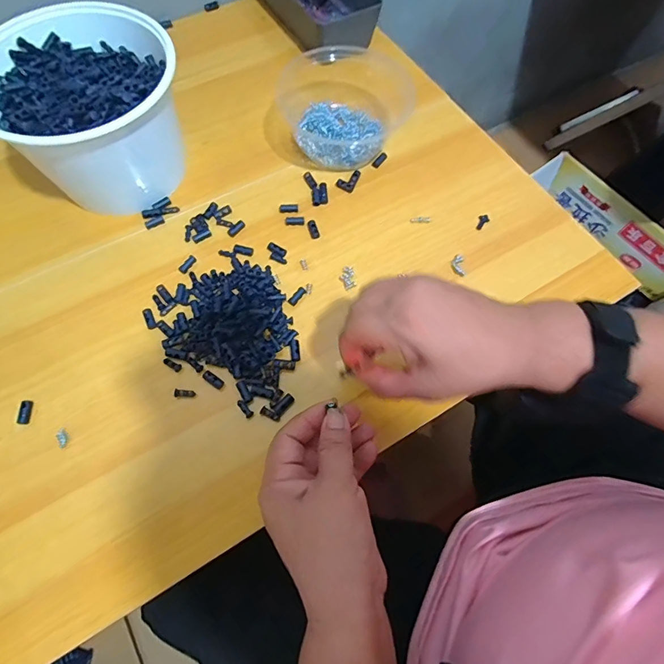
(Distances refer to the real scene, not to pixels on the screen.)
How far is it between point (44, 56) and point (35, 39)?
0.049 feet

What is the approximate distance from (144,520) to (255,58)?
21.18 inches

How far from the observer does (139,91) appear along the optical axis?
34.8cm

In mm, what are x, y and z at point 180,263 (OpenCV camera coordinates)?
(-142, -64, 398)

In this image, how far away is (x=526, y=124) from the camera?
57.72 inches

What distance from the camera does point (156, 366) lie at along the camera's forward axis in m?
0.360

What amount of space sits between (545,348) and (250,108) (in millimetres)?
455

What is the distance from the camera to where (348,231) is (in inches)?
16.63

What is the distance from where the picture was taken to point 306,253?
0.409 meters

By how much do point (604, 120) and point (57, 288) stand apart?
1.189m

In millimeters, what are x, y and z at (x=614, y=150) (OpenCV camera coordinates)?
(766, -491, 1153)

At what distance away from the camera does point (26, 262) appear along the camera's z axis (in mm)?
406

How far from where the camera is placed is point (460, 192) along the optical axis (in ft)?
1.475

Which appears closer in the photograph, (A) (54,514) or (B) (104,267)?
(A) (54,514)

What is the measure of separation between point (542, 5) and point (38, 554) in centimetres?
154.6

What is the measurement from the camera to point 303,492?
0.255 metres

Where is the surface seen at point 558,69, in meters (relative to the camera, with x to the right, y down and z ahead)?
(0.676, -0.784, 1.269)

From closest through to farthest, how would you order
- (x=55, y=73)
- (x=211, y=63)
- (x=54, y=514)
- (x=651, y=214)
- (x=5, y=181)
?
(x=54, y=514) < (x=55, y=73) < (x=5, y=181) < (x=211, y=63) < (x=651, y=214)

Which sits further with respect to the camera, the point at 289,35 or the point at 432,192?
the point at 289,35

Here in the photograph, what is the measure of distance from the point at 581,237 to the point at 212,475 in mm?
407

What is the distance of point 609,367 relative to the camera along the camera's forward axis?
0.819ft

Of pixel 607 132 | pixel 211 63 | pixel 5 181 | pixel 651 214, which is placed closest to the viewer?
pixel 5 181
